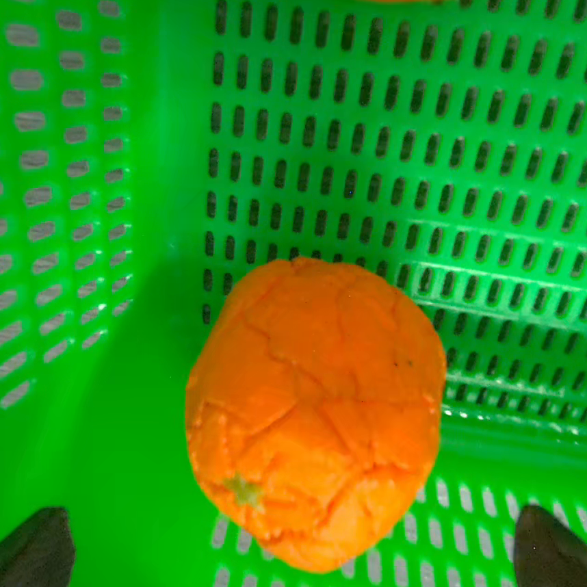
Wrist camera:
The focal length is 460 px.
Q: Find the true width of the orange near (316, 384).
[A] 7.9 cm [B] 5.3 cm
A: [B] 5.3 cm
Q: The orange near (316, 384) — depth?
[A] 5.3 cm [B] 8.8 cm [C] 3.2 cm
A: [B] 8.8 cm
